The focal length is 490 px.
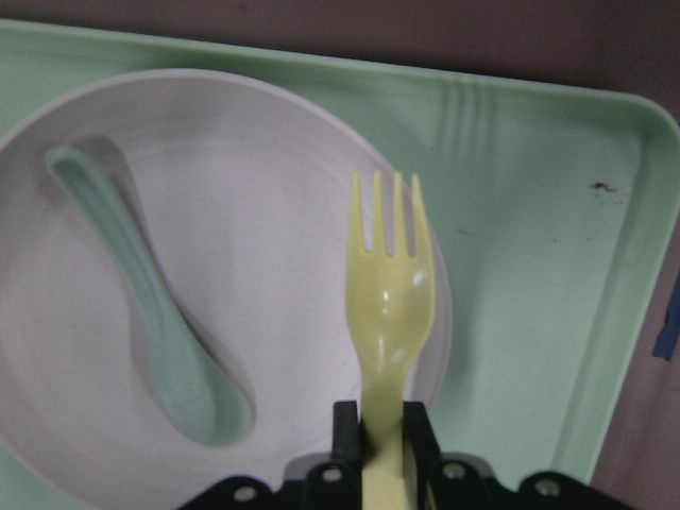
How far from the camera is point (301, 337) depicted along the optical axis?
22.1 centimetres

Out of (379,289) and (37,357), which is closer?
(379,289)

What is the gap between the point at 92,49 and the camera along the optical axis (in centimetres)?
18.6

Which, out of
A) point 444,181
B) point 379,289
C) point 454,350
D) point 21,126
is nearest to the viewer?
point 379,289

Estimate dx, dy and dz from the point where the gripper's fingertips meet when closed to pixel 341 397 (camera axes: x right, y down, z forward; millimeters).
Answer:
(-13, 9, 72)

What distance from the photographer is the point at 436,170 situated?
0.206m

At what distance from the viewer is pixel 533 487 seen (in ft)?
0.346

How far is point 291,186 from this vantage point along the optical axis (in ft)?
0.659

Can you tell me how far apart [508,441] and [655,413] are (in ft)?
0.247

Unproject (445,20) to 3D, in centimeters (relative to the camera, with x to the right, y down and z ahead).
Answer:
(3.8, -8.9, 19.0)

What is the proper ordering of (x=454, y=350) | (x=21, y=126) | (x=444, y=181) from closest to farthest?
1. (x=21, y=126)
2. (x=444, y=181)
3. (x=454, y=350)

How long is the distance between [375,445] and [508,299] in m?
0.107

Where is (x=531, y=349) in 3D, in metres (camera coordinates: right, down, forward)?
(0.087, 0.046, 0.232)

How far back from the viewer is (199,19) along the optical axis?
0.187 metres

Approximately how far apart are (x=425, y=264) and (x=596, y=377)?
0.141 metres

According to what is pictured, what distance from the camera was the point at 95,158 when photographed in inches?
7.59

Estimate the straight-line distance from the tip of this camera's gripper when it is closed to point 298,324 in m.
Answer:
0.073

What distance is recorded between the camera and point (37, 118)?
0.169m

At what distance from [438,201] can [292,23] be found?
9.2 centimetres

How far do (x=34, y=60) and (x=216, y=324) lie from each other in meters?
0.127

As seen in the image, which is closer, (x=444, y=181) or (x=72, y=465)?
(x=444, y=181)

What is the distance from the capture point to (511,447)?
24.7cm

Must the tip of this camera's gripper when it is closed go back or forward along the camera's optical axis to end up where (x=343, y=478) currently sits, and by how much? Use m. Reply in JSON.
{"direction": "back", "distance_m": 0.048}

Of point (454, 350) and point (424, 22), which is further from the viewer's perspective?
point (454, 350)

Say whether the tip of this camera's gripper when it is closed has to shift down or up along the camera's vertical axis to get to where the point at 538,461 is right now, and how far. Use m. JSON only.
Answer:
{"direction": "down", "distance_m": 0.047}

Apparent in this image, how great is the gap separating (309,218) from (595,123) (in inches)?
4.88

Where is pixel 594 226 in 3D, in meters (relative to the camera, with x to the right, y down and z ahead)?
(0.109, -0.011, 0.215)
